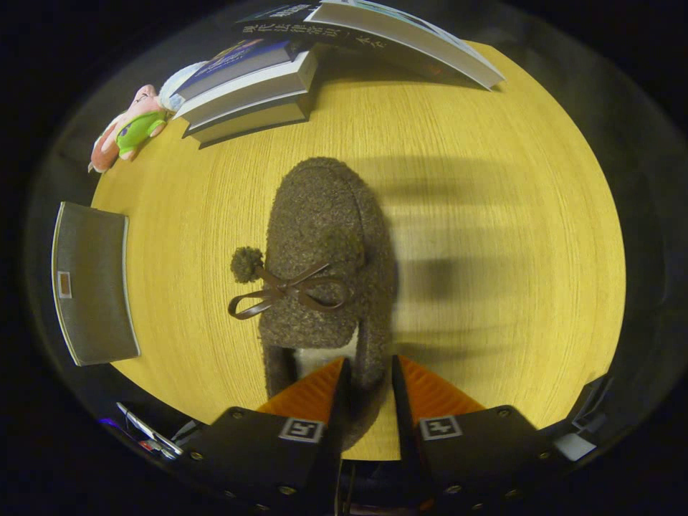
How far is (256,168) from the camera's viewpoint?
0.748ft

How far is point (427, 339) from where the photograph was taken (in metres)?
0.176

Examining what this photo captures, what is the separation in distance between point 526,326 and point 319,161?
23.3 cm

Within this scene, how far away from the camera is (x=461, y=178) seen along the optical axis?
0.183m

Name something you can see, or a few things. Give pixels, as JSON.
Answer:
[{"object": "little plush toy", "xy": [130, 129]}, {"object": "open book", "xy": [405, 36]}]

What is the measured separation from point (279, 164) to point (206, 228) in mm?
114

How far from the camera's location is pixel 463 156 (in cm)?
18.5

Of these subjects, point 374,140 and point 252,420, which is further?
point 374,140

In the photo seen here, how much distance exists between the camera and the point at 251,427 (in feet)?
0.195

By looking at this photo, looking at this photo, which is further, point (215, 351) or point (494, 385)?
point (215, 351)

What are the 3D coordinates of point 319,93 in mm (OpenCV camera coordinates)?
(-38, -236, 224)

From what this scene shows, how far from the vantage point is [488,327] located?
0.546ft

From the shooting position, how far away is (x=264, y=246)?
0.714ft

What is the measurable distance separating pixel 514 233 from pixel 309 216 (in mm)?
174

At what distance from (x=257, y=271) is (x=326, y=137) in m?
0.175

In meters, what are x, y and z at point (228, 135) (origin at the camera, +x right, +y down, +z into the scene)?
(-0.155, -0.181, 0.240)

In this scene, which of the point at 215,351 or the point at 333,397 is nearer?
the point at 333,397

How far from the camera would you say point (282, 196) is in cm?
14.7
